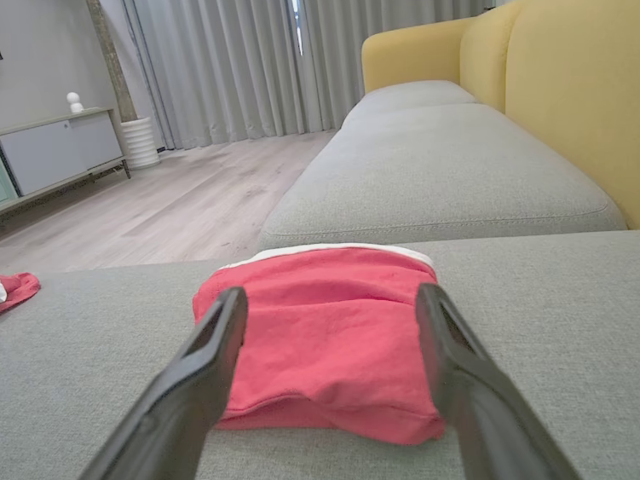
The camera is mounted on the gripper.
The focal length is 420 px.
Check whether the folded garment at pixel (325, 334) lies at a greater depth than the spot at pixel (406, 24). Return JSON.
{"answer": false}

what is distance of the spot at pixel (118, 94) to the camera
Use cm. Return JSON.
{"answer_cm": 322.4}

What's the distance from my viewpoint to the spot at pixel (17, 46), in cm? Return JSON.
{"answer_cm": 266.3}

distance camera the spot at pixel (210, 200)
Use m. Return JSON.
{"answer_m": 2.169}

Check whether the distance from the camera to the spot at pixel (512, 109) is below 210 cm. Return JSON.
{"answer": true}

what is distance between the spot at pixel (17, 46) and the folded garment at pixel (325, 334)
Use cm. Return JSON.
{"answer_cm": 333.1}

